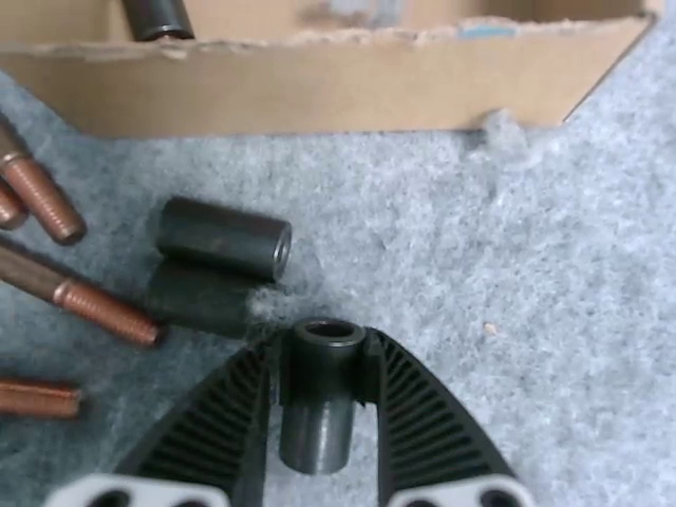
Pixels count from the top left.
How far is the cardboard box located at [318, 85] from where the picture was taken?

around 121 millimetres

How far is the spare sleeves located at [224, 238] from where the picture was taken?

around 127 millimetres

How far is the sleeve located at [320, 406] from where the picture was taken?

around 111 millimetres

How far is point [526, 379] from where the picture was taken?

around 134 millimetres

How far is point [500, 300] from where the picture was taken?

around 139 millimetres

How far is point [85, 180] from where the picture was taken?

around 147 millimetres

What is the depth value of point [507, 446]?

around 130 millimetres

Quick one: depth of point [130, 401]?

around 131 millimetres

